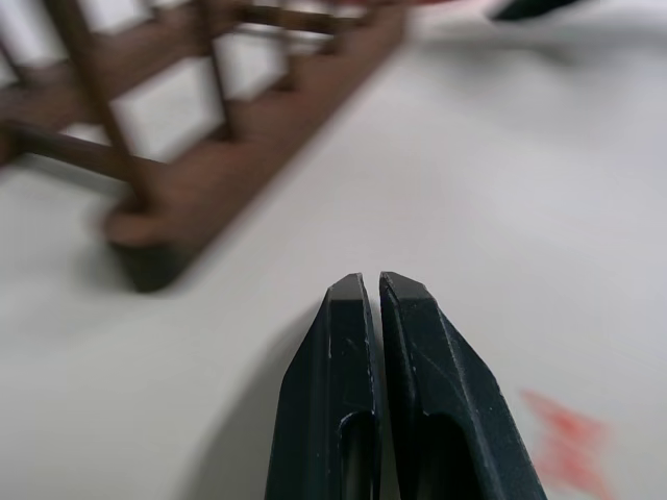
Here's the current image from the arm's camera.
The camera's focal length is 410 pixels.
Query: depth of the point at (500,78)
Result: 198 millimeters
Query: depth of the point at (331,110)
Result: 166 millimeters
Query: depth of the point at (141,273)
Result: 105 millimeters
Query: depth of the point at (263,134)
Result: 133 millimeters
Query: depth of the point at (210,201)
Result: 113 millimeters
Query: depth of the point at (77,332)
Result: 101 millimeters
